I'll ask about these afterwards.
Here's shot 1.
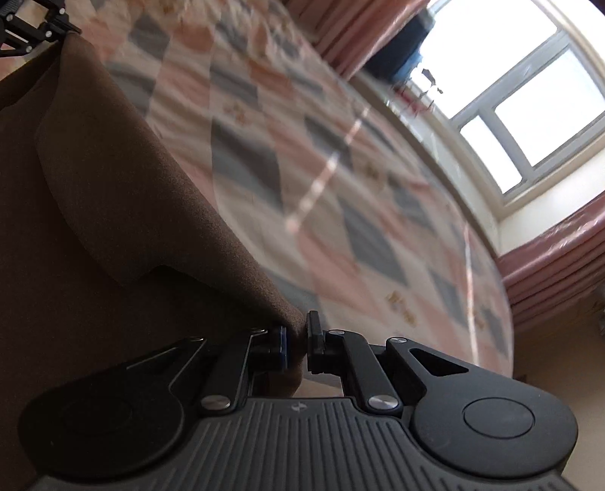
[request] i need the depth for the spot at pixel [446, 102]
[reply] 1.80 m
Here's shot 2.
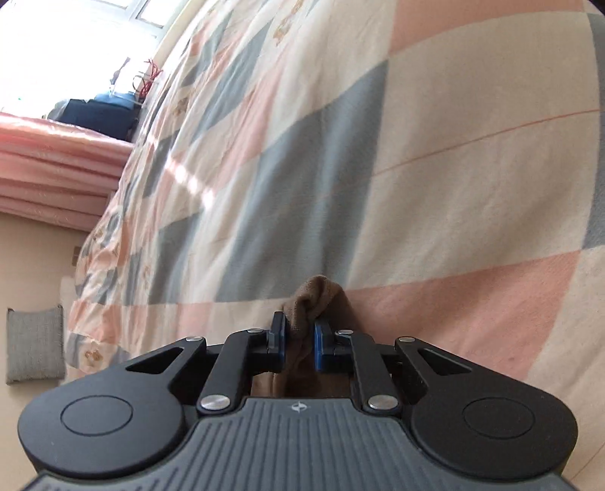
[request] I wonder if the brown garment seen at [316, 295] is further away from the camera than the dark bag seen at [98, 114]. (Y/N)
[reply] N
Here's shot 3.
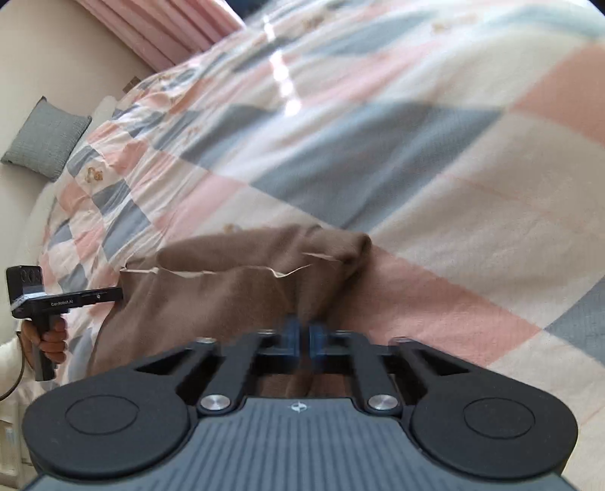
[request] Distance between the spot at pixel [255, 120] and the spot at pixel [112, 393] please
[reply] 0.41 m
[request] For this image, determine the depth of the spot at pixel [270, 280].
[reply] 0.18 m
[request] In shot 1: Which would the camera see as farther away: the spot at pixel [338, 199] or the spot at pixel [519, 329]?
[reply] the spot at pixel [519, 329]
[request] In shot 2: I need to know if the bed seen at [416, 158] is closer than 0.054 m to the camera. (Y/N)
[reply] N
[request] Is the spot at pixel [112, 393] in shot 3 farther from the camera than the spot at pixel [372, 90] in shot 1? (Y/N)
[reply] N
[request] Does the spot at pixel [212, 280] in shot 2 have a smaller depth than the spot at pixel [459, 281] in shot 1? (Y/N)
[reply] Y
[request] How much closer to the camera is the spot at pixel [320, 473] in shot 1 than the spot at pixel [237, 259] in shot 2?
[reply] 0.20 m
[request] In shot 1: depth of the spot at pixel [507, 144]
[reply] 1.69 m
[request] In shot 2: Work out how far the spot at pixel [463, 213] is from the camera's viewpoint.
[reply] 0.12 m
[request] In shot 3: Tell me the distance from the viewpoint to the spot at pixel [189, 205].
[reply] 0.37 m
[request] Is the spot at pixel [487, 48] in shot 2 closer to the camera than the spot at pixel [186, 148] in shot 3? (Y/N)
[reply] Y
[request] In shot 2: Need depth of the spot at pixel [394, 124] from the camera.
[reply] 0.14 m
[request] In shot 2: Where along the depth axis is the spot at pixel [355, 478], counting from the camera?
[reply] 0.04 m
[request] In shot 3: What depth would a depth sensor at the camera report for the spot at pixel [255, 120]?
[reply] 0.38 m
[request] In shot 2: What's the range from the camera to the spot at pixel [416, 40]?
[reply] 0.11 m
